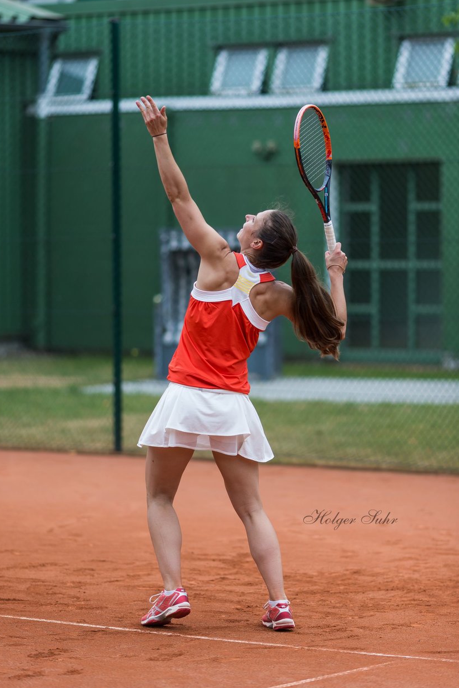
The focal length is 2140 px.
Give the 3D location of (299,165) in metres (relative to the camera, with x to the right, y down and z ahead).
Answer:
(0.31, -0.78, 9.40)

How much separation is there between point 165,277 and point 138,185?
5.26 metres

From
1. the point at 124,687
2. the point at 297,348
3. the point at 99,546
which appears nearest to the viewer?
the point at 124,687

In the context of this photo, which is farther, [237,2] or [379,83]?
[237,2]

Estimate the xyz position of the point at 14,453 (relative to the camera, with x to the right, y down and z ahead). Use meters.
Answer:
(-1.85, 0.94, 18.46)

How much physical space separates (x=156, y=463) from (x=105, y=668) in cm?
133

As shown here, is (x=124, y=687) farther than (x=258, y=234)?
No

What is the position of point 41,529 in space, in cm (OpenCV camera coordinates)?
(-113, 111, 1282)

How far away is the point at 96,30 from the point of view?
108 ft

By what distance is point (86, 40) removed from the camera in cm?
3218

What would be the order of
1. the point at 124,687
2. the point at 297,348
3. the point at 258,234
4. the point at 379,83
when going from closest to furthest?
the point at 124,687, the point at 258,234, the point at 379,83, the point at 297,348

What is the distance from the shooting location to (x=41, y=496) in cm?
1482

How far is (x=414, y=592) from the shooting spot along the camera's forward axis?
1013cm

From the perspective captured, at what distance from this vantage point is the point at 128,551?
38.7ft

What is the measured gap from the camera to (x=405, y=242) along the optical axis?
23418 mm

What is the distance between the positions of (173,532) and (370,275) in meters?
18.8

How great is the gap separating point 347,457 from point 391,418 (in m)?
4.51

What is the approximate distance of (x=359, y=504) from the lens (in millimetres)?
14220

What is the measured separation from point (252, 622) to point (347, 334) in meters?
16.4

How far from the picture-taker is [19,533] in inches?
496

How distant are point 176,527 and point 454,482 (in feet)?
23.6

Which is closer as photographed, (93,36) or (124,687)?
(124,687)

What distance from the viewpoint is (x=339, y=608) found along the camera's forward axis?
9.50m
